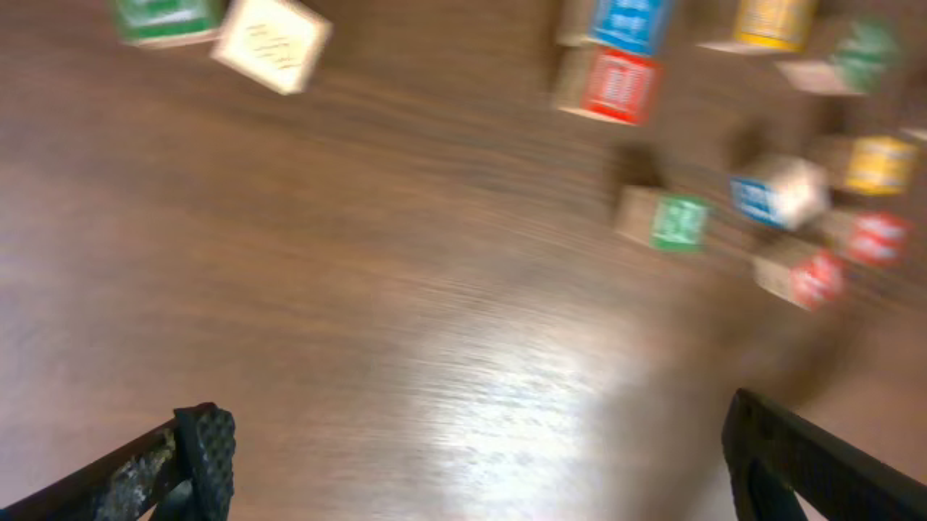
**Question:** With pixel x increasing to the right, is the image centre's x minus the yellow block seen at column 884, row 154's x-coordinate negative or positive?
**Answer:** negative

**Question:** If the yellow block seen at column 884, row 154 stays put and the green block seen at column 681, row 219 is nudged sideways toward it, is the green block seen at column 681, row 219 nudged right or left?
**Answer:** right

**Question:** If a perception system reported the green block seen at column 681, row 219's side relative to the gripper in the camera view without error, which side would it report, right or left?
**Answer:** right

